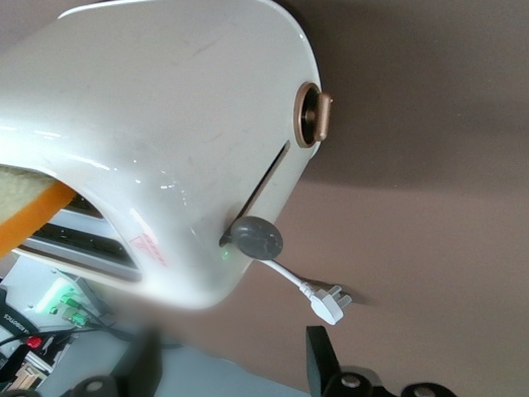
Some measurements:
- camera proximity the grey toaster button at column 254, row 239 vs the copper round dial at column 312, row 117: grey toaster button
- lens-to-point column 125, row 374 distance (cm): 11
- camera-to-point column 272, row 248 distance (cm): 17
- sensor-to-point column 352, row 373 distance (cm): 11
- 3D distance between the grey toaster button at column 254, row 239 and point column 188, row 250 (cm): 3
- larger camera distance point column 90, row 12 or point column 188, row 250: point column 90, row 12
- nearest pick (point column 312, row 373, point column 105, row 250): point column 312, row 373
